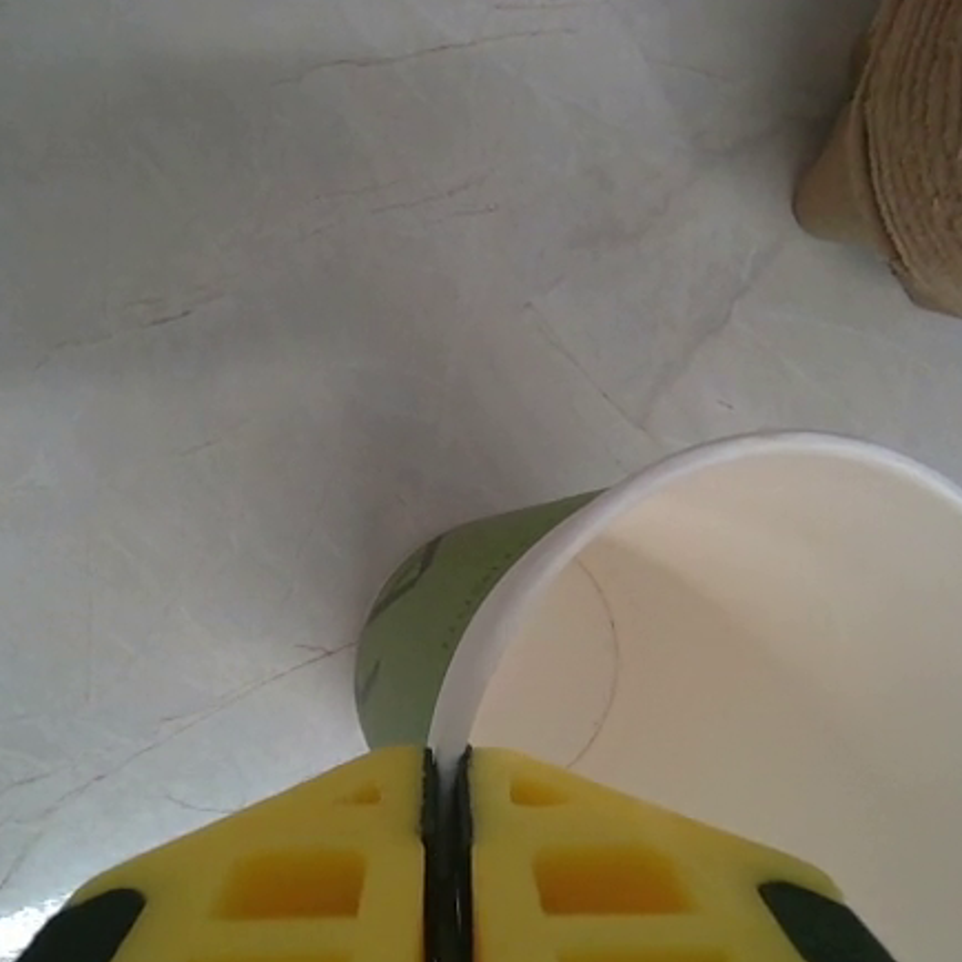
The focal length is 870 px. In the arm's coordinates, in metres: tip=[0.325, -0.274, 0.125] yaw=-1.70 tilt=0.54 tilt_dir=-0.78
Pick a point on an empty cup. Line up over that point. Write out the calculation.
Empty cup: pixel (783, 663)
Where the gripper would land: (278, 614)
Offset right in the image ≈ 0.071 m
Offset up in the image ≈ 0.000 m
Image right, in the arm's axes = (cos(yaw), sin(yaw)) = (cos(-1.70), sin(-1.70)) = (-0.129, -0.992)
Image up, in the arm's axes = (-sin(yaw), cos(yaw)) = (0.992, -0.129)
Move = offset right × image right + offset up × image up = 0.071 × (-0.129, -0.992) + 0.000 × (0.992, -0.129) = (-0.009, -0.070) m
Target = tip + move = (0.325, -0.274) + (-0.009, -0.070) = (0.316, -0.344) m
Length of the move = √((-0.009)² + (-0.070)²) = 0.071 m
Already lined up (within 0.02 m)? 0.071 ≥ 0.02, so no
